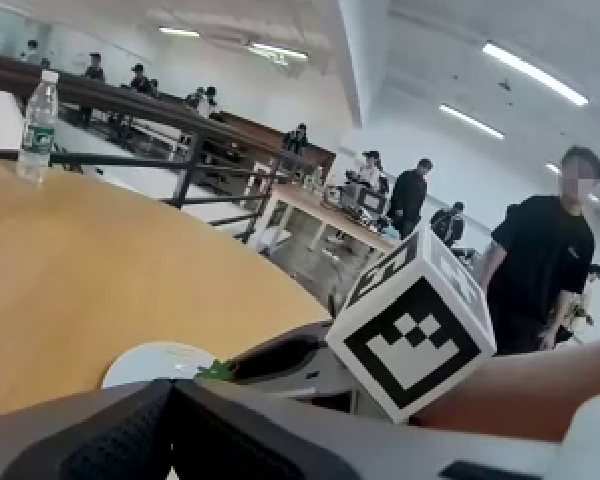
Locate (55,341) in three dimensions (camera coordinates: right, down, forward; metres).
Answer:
(-0.215, 0.102, 0.210)

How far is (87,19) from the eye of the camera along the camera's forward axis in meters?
4.558

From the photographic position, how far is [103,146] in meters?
3.960

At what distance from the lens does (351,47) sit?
9.510ft

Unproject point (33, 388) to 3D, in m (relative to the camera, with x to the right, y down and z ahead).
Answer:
(-0.194, 0.125, 0.161)

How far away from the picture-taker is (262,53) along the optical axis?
5783 mm

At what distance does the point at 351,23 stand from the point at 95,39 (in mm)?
5884

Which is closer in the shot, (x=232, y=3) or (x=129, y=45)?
(x=232, y=3)

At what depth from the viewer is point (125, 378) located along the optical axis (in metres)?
0.227

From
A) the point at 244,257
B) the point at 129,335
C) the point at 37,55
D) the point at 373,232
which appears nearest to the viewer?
the point at 129,335

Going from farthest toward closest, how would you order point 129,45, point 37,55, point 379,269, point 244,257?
point 129,45 → point 37,55 → point 244,257 → point 379,269

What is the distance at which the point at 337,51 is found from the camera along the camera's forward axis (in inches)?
120.86

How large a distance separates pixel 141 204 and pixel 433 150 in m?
6.574

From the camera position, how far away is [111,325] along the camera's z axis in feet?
0.900

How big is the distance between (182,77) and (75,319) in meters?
7.091

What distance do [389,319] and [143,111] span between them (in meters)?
0.993

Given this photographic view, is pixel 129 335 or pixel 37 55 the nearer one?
pixel 129 335

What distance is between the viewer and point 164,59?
5770 mm

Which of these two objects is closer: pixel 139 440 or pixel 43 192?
pixel 139 440

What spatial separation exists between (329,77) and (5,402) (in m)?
6.880

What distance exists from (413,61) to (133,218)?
6028mm

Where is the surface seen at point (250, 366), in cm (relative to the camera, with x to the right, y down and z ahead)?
(-3.8, 11.1, 25.9)

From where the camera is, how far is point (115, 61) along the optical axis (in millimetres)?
5236
